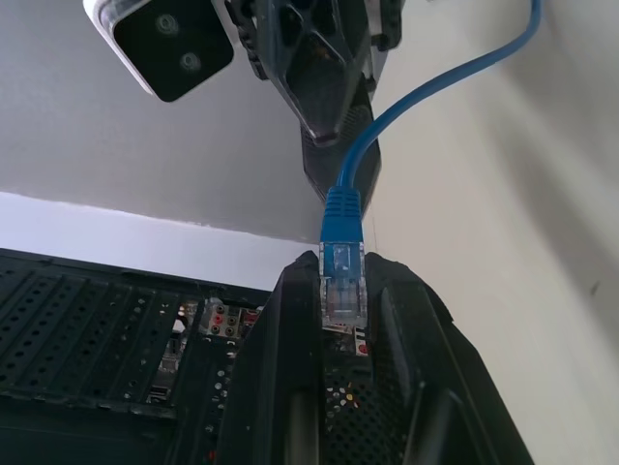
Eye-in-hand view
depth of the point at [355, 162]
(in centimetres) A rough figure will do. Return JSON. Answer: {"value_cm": 10}
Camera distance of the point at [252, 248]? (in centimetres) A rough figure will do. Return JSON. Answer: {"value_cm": 86}
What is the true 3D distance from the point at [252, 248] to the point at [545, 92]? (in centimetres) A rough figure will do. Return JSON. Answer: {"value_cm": 71}
